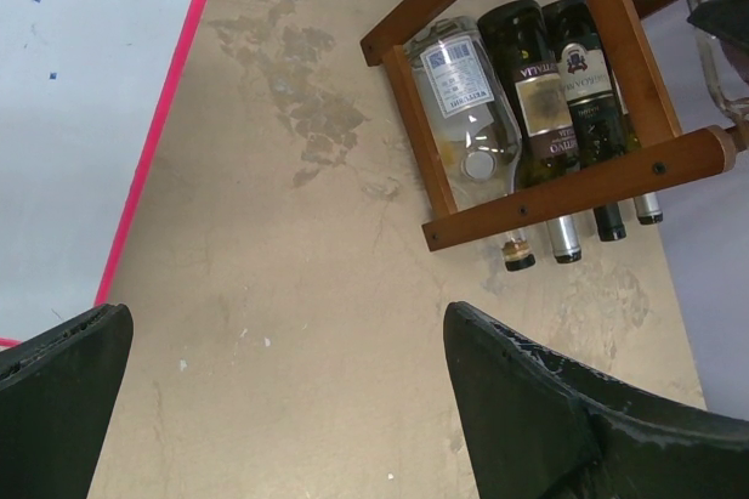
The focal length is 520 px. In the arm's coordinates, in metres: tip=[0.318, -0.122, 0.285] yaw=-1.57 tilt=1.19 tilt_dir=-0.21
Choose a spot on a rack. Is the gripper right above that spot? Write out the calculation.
Rack: at (677, 159)
Where the gripper would land: (126, 359)
Offset right in the picture ≈ 0.281 m
Offset up in the picture ≈ 0.119 m
Picture right, in the arm's axes = (cos(yaw), sin(yaw)) = (cos(-1.57), sin(-1.57)) = (0.001, -1.000)
Picture up, in the arm's axes = (-sin(yaw), cos(yaw)) = (1.000, 0.001)
Move = offset right * picture right + offset up * picture up = 0.281 * (0.001, -1.000) + 0.119 * (1.000, 0.001) = (0.119, -0.281) m
Goal = tip + move = (0.318, -0.122) + (0.119, -0.281) = (0.437, -0.403) m
Distance to move = sqrt(0.119^2 + (-0.281)^2) = 0.305 m
Lined up (within 0.02 m)? 0.305 >= 0.02, so no
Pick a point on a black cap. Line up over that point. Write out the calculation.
Black cap: at (517, 264)
Where the gripper would land: (126, 359)
Offset right in the picture ≈ 0.353 m
Offset up in the picture ≈ 0.101 m
Picture right, in the arm's axes = (cos(yaw), sin(yaw)) = (cos(-1.57), sin(-1.57)) = (0.001, -1.000)
Picture up, in the arm's axes = (-sin(yaw), cos(yaw)) = (1.000, 0.001)
Move = offset right * picture right + offset up * picture up = 0.353 * (0.001, -1.000) + 0.101 * (1.000, 0.001) = (0.101, -0.353) m
Goal = tip + move = (0.318, -0.122) + (0.101, -0.353) = (0.419, -0.475) m
Distance to move = sqrt(0.101^2 + (-0.353)^2) = 0.367 m
Lined up already (within 0.02 m)? 0.367 >= 0.02, so no
